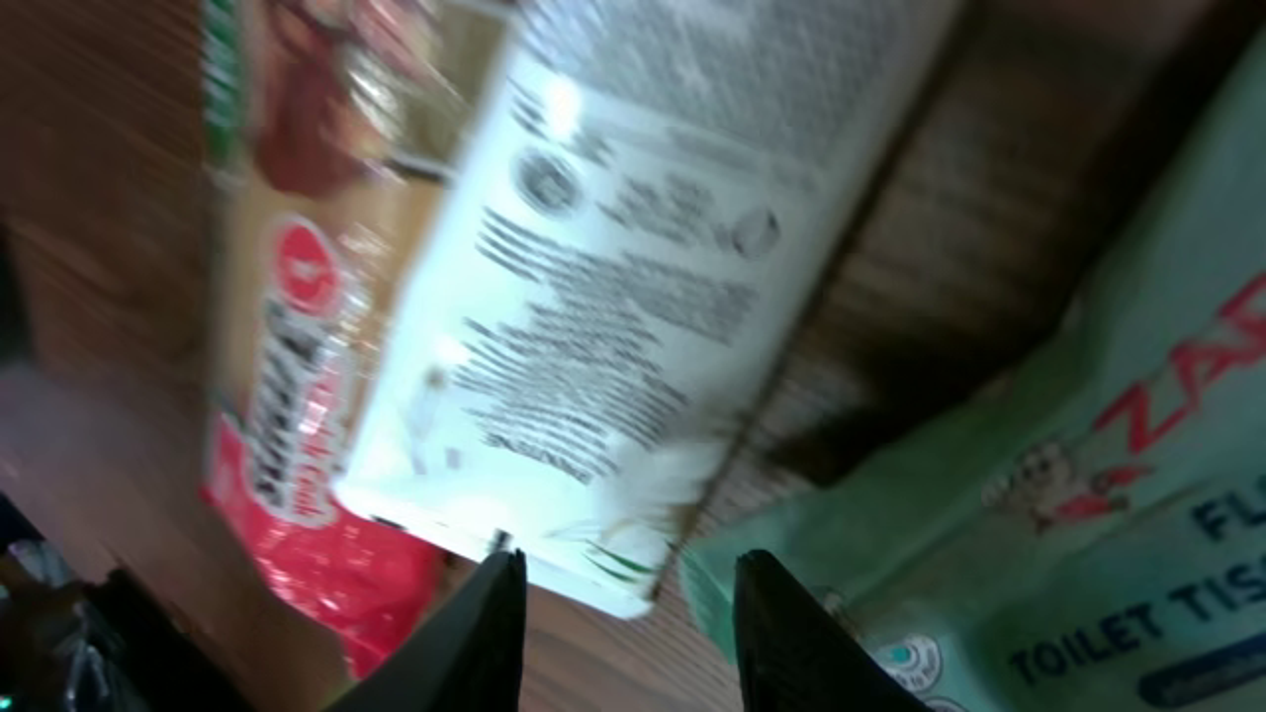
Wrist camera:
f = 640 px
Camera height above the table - 110 mm
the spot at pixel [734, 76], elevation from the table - 40 mm
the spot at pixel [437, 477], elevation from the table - 30 mm
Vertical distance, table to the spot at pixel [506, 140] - 47 mm
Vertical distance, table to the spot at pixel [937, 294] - 0 mm
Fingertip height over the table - 44 mm
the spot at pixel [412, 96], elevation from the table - 33 mm
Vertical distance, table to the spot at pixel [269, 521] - 41 mm
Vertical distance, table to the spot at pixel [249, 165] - 36 mm
